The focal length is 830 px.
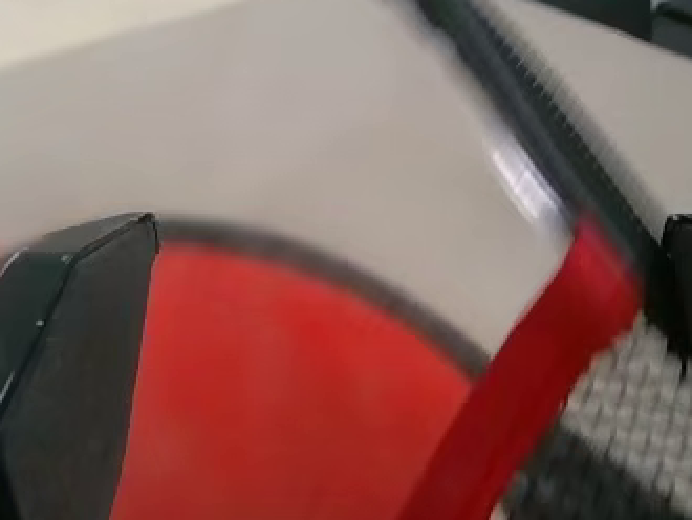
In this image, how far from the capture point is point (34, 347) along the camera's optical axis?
6.7 cm

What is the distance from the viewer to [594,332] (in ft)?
0.315

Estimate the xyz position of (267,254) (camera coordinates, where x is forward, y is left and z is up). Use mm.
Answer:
(295, 28, 2)

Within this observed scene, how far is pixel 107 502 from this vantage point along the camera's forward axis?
0.082 m

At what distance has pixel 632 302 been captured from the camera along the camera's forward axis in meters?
0.094

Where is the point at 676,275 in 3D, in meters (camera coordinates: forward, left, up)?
(0.094, -0.038, -0.002)

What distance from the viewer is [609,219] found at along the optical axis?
93 millimetres

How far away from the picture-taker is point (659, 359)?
97mm

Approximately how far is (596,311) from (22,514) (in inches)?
2.47

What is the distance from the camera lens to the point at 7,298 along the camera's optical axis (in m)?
0.072

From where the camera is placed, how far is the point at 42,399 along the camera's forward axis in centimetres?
6.7

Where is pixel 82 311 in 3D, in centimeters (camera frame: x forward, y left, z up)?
(7.6, 2.4, -0.5)

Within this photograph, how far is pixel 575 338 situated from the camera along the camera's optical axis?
98mm
